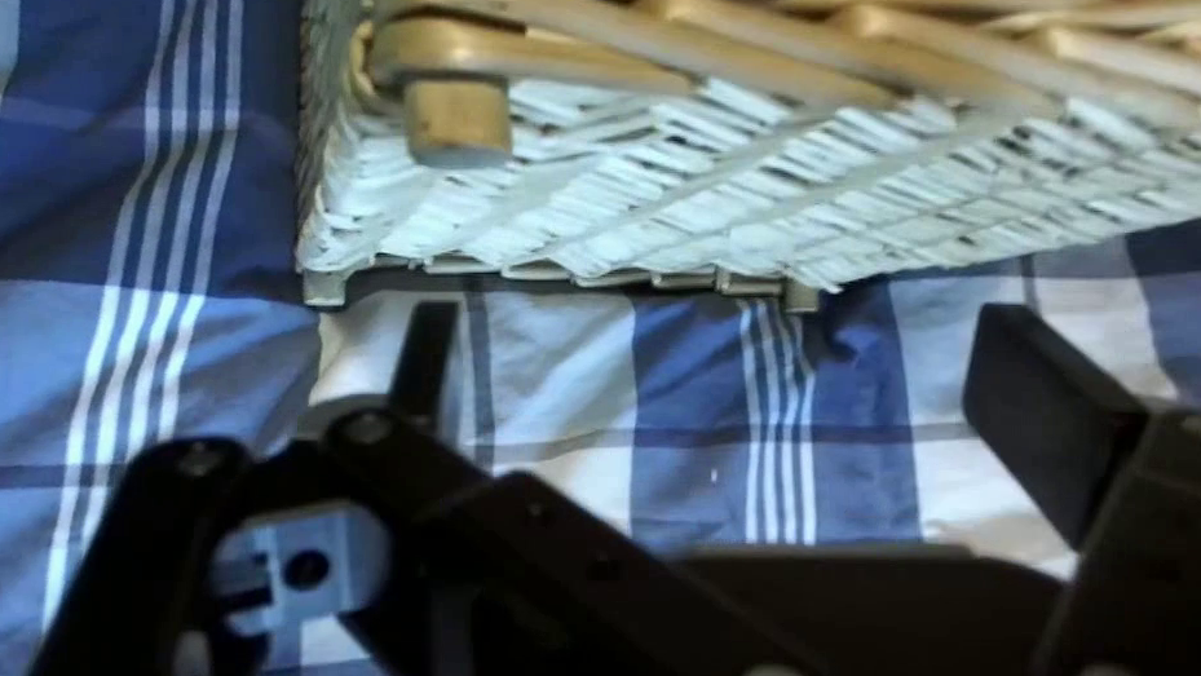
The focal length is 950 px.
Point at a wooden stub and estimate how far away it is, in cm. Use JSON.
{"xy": [458, 127], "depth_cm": 15.6}
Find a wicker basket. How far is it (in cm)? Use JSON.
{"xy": [815, 30], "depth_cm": 17.1}
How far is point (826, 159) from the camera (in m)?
0.23
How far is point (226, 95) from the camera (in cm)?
41.1
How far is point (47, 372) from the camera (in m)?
0.36
